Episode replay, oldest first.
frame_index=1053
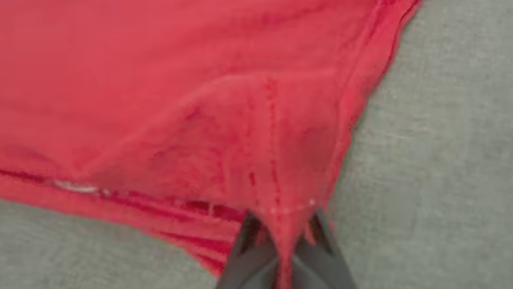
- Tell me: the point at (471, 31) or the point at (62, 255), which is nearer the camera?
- The point at (62, 255).
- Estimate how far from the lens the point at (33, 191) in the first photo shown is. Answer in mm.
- 178 millimetres.
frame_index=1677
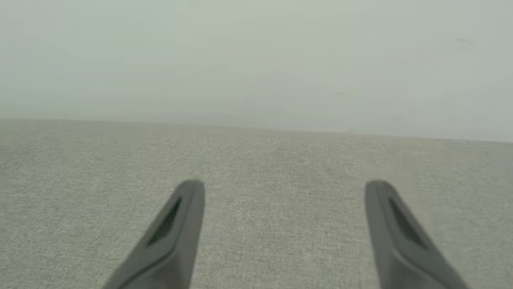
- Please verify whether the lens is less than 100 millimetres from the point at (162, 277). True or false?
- True.
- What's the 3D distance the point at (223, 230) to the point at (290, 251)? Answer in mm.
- 59 millimetres.
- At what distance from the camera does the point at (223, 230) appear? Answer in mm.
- 332 millimetres.
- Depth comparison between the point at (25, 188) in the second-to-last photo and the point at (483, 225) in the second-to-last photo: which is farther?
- The point at (25, 188) in the second-to-last photo.
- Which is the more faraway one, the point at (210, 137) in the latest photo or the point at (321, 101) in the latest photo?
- The point at (321, 101) in the latest photo.
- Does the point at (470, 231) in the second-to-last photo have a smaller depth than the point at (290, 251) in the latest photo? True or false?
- True.
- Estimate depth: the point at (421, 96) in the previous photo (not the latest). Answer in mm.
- 178 millimetres.
